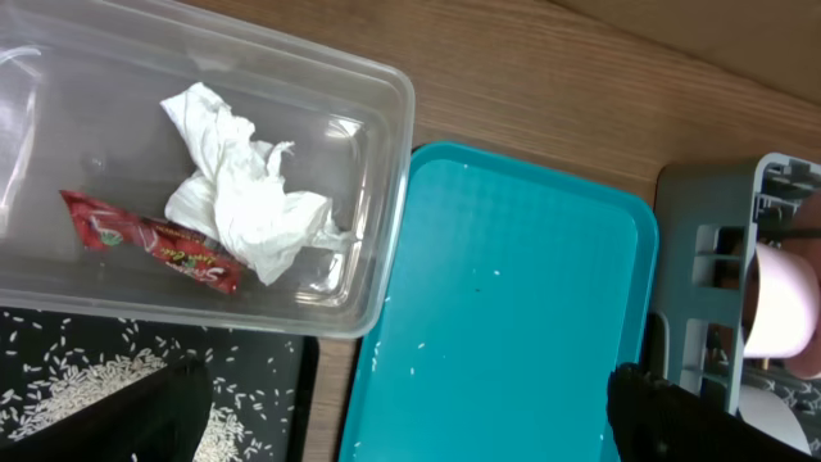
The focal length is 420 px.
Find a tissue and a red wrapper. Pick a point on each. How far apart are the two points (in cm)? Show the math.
Tissue: pixel (232, 203), depth ≈ 30.2 cm
Red wrapper: pixel (109, 226), depth ≈ 30.1 cm
Gap in the image plane ≈ 9.2 cm
Depth gap = 30.2 − 30.1 = 0.1 cm
Distance = √(gap in the image plane² + depth gap²) = √(9.2² + 0.1²) = 9.2 cm
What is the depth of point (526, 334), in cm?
42.4
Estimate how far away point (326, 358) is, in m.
0.371
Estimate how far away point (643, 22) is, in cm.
44.6
